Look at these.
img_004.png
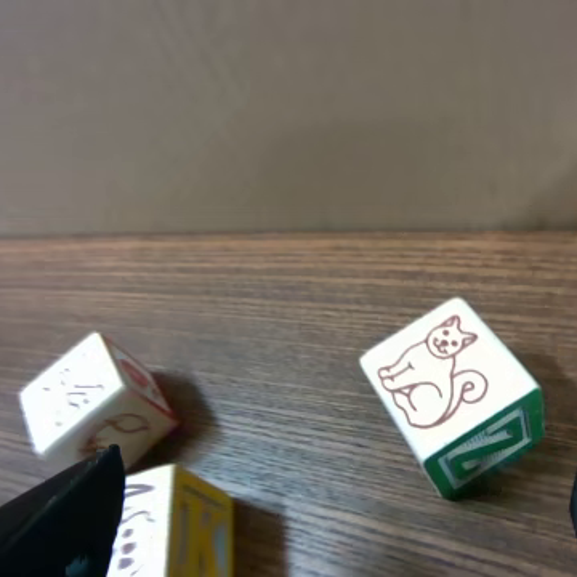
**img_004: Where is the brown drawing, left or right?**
Right.

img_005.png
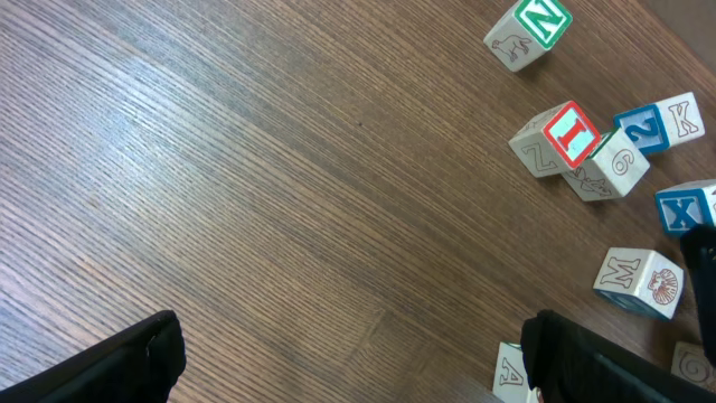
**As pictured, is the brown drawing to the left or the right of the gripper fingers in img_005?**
Right.

